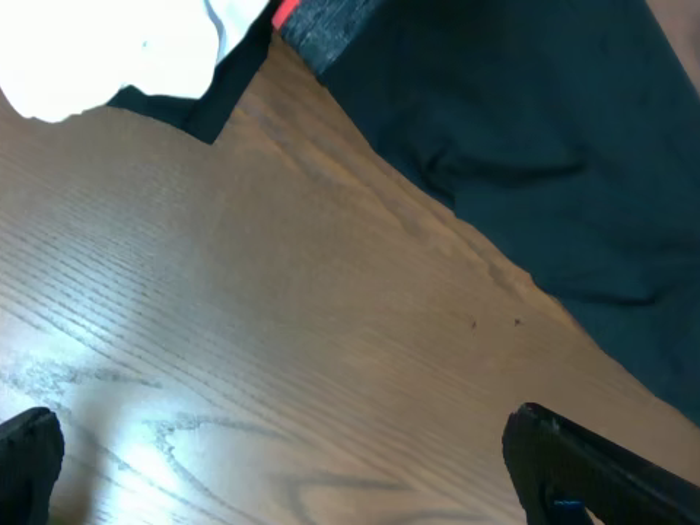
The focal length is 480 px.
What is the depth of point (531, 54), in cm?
33.9
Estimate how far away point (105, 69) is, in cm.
25.5
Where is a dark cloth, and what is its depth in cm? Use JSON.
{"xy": [522, 101], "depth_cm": 34.4}
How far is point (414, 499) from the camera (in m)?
0.398
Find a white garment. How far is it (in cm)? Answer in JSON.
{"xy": [69, 50], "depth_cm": 24.9}
